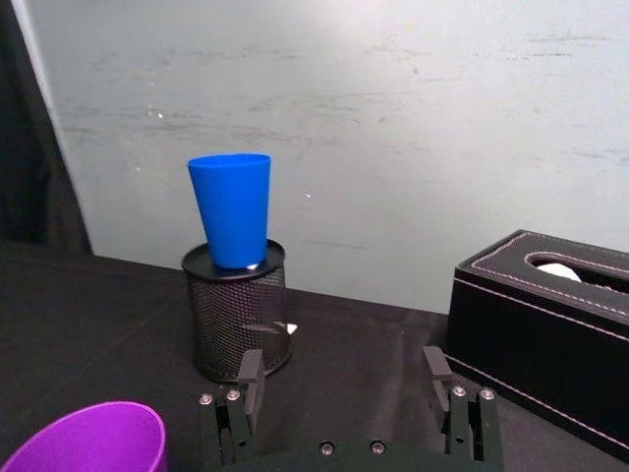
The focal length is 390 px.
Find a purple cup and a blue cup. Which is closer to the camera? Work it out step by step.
Purple cup: at (112, 437), depth: about 19.0 cm
Blue cup: at (230, 182), depth: about 27.4 cm
Compare the depths: 19.0 < 27.4
Answer: purple cup
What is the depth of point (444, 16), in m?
0.543
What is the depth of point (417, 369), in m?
0.334
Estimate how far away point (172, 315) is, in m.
0.420
